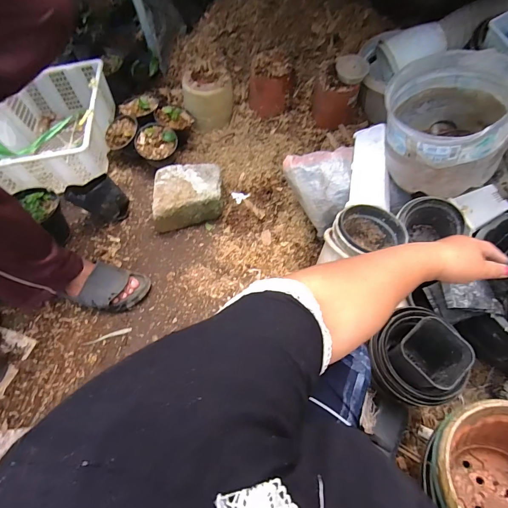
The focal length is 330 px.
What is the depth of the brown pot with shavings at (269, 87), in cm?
107.1
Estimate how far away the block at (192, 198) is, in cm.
99.0
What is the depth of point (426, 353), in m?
0.567
